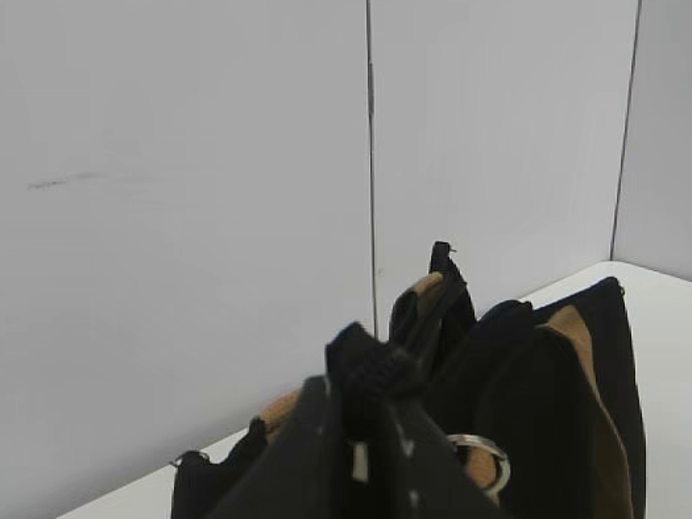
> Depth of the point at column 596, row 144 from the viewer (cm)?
77.0 centimeters
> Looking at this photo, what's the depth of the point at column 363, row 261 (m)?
0.592 meters
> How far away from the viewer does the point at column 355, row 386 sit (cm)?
10.8 centimeters
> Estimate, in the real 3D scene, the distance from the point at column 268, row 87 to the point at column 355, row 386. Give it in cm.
40.2 centimeters
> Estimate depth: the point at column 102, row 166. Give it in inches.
16.5 inches
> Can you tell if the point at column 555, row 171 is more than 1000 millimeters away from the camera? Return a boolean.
false
